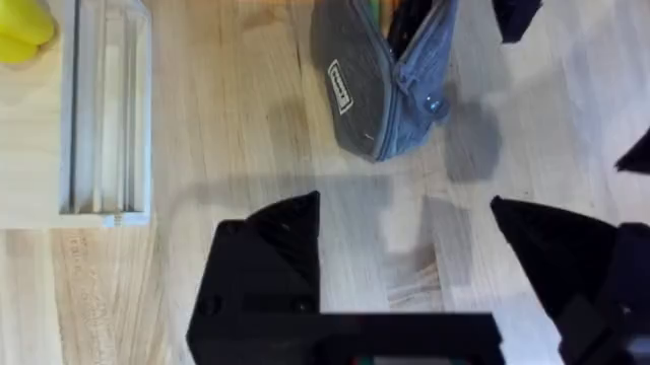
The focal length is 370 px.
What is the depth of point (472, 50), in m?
0.33
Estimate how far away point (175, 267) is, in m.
0.31
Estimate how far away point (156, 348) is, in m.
0.31
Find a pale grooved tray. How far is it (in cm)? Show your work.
Location: (102, 112)
Opposite edges: (61, 106), (150, 108)
Size in the image = sqrt((150 - 61)^2 + (108 - 106)^2) = 89 px
Actual size ≈ 6.6 cm
Distance = focal length * actual size / size in the image = 370 * 6.6 / 89 = 27.4 cm
